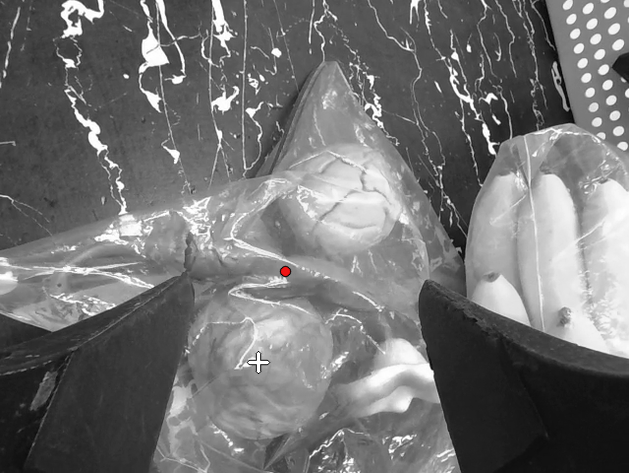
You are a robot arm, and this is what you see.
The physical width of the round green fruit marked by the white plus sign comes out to 67 mm.
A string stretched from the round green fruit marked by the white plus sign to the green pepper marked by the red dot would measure 41 mm.
